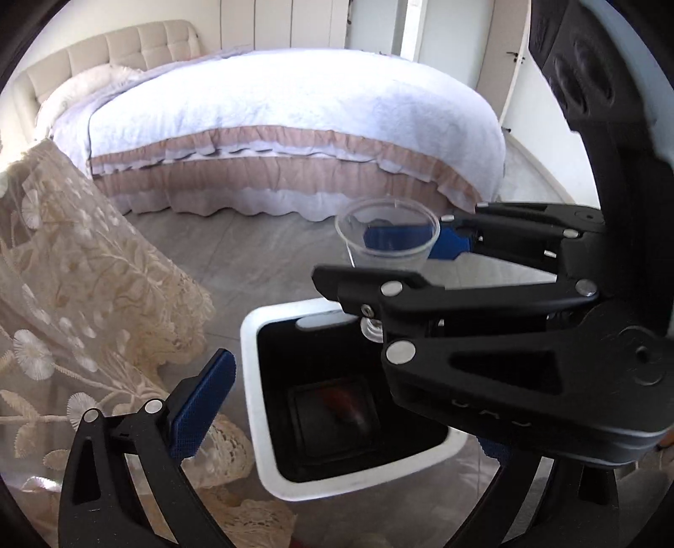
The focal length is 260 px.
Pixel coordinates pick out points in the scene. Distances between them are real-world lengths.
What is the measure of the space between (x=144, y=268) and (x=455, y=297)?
0.258 m

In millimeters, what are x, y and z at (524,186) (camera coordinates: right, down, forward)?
(1171, -599, 1249)

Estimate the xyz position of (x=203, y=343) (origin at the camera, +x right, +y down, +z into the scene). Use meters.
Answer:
(-0.171, 0.078, 0.291)

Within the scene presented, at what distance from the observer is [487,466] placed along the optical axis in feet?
1.326

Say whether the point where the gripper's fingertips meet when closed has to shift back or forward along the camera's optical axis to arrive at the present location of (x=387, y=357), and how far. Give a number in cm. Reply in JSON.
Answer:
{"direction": "back", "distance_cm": 7.1}

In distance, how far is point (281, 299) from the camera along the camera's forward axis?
2.077 ft

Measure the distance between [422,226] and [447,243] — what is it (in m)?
0.015

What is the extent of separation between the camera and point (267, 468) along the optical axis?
17.9 centimetres

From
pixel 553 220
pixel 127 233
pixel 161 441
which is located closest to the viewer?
pixel 161 441

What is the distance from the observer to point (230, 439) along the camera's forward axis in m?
0.194

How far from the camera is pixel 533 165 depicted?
158.8 cm

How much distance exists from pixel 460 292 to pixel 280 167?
67.9cm

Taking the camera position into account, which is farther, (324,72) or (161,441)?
(324,72)

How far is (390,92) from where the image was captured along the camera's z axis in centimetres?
45.1

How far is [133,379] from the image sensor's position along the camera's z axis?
0.481 feet

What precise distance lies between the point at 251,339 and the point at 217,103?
23.73 inches

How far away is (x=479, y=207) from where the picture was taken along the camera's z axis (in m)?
0.120

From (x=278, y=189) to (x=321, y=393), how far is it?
1.824 feet

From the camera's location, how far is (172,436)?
0.182 feet

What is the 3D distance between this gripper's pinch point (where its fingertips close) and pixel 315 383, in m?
0.393

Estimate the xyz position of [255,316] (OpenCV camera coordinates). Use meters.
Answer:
(-0.091, 0.038, 0.274)

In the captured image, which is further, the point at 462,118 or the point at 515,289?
the point at 462,118

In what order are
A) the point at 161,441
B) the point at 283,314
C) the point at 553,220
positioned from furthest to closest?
the point at 283,314 → the point at 553,220 → the point at 161,441

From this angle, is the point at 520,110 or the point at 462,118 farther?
the point at 520,110

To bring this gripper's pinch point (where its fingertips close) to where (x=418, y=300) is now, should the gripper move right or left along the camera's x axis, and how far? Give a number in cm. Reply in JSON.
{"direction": "right", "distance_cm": 2.4}

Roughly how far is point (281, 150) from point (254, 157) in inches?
3.38

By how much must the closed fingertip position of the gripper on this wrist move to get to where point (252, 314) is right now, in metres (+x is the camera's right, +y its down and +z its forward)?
(-0.095, 0.001, 0.143)
